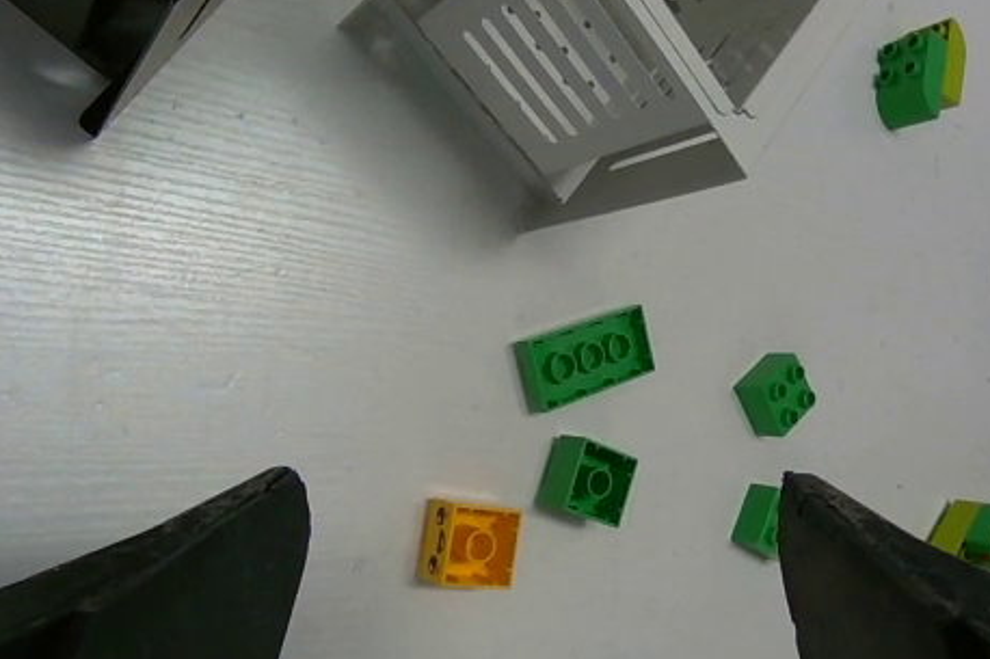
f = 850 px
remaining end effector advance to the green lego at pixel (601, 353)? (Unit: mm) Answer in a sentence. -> The remaining forward travel before the fingers are even with the green lego at pixel (601, 353) is 170 mm.
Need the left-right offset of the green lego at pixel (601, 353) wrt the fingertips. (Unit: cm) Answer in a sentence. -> The left/right displacement of the green lego at pixel (601, 353) relative to the tool tip is 1.8 cm to the right.
